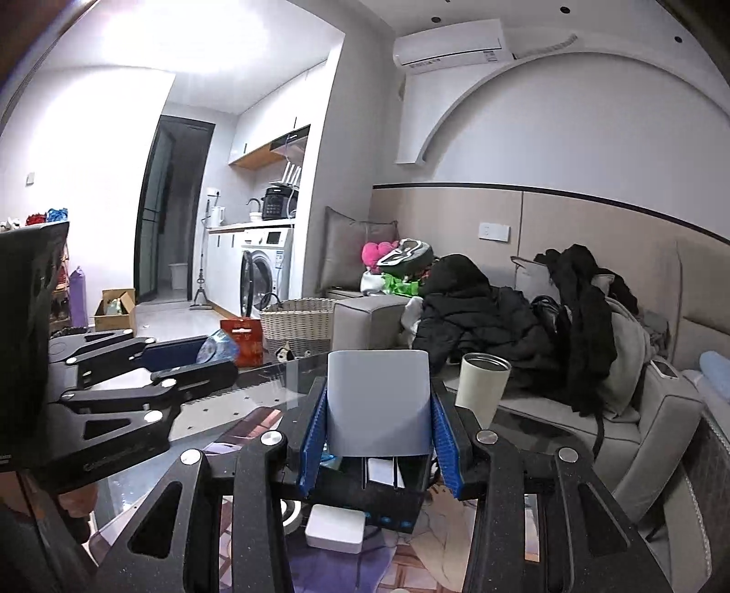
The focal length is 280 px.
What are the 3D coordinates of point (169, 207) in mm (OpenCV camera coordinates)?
(-2371, -1234, 2342)

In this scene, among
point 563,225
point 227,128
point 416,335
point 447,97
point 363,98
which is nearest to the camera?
point 416,335

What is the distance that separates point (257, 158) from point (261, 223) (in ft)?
4.120

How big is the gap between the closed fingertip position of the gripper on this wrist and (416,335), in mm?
916

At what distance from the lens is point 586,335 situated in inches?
24.98

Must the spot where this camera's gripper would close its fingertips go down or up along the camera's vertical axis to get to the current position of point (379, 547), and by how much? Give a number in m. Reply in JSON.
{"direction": "down", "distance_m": 0.193}

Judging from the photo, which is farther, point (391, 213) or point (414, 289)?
point (391, 213)

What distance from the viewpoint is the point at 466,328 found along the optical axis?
0.996 meters

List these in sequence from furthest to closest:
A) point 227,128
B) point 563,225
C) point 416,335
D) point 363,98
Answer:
1. point 227,128
2. point 363,98
3. point 563,225
4. point 416,335

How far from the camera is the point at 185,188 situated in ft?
7.755

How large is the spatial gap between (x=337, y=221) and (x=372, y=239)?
0.237 metres

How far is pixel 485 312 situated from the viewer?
3.413 feet

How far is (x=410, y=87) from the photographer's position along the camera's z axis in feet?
4.860

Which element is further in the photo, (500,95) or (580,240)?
(500,95)

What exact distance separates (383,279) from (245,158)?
2.277 meters

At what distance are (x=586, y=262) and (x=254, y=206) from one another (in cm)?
300.4

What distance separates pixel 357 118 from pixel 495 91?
936mm

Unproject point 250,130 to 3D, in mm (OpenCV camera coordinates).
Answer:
(-1335, -1940, 2214)

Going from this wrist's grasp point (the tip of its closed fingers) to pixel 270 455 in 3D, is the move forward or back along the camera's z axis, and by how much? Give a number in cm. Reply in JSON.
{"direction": "back", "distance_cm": 6.0}

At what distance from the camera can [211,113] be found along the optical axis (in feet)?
6.915

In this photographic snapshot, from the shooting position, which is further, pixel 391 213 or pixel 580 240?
pixel 391 213

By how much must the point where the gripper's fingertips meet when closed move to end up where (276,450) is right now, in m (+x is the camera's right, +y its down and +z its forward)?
(-0.031, 0.003, -0.057)

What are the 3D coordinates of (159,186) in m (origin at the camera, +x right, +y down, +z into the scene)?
(-2.433, -1.447, 2.139)

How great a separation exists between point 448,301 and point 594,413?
28.49 inches

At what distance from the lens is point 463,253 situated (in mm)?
1484

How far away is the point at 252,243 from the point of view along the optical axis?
1745mm

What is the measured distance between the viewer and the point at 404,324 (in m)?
1.131
